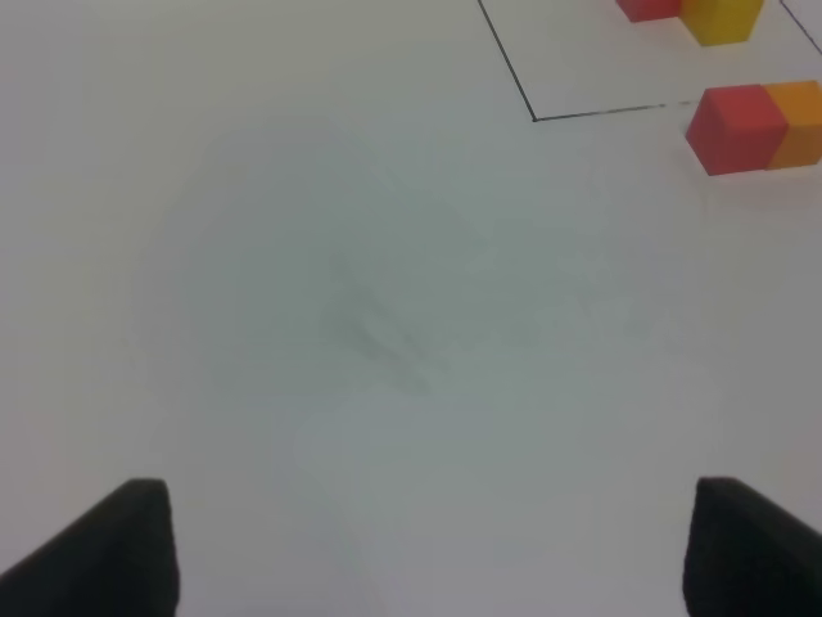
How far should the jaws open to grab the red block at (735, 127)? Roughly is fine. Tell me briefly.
It measures about 6 centimeters.
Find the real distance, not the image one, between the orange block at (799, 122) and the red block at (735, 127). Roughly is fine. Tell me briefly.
Straight line: 3 centimeters.
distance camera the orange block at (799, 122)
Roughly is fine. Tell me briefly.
It's roughly 42 centimeters from the lens.
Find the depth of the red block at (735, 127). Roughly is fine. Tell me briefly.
43 centimeters or so.
